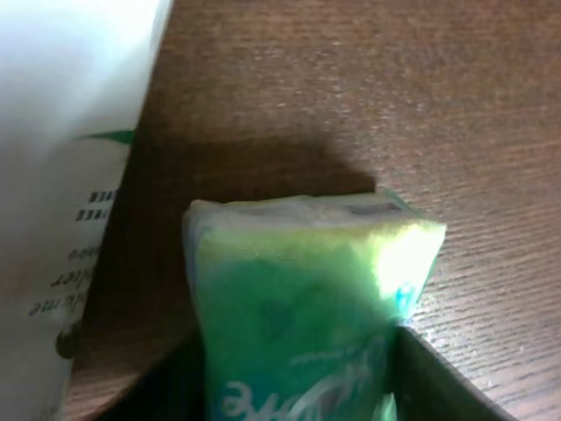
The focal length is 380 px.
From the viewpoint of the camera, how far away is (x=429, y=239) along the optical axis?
78mm

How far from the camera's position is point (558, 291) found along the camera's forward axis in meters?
0.13

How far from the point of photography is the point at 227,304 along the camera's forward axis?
6.9 cm

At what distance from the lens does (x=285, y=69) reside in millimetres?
91

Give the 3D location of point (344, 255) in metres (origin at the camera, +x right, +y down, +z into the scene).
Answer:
(0.012, 0.008, 0.071)

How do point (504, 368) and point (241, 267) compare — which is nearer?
point (241, 267)

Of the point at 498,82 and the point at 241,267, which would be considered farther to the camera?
the point at 498,82

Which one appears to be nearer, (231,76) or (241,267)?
(241,267)

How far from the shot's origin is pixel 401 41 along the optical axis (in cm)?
9.6

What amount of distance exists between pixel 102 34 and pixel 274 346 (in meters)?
0.07

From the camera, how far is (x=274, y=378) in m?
0.07

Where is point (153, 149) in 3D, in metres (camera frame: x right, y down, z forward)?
(-0.029, -0.014, 0.087)

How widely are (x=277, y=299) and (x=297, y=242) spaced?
11 millimetres

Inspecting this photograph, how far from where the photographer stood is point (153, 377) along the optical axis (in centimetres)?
6.9

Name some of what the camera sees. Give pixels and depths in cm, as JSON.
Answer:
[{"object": "white tube", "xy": [27, 152], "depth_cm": 7.6}, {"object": "table", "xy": [471, 105], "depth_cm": 10.5}, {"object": "packet", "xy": [307, 269], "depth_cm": 7.0}]

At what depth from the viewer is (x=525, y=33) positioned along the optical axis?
0.343 feet

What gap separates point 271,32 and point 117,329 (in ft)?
0.26

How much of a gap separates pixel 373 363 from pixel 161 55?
80 mm
